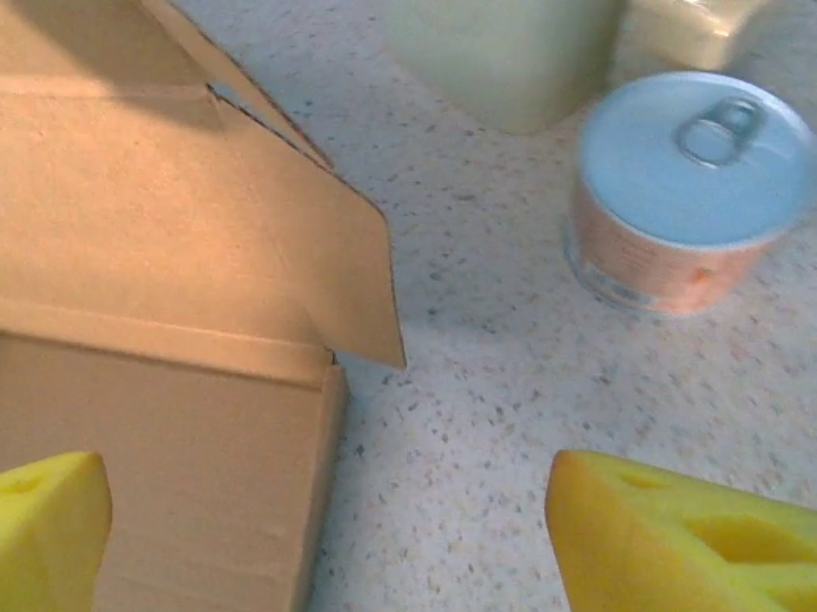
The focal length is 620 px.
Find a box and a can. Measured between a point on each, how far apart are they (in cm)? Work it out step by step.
Box: pixel (149, 262), depth: about 20.0 cm
Can: pixel (699, 167), depth: about 21.4 cm
Difference in the image plane: about 19.1 cm
Depth difference = 21.4 - 20.0 = 1.4 cm
Straight-line distance = sqrt(difference in the image plane^2 + depth difference^2) = sqrt(19.1^2 + 1.4^2) = 19.2 cm
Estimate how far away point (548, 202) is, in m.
0.288
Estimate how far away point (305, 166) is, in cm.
14.0
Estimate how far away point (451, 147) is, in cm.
31.4
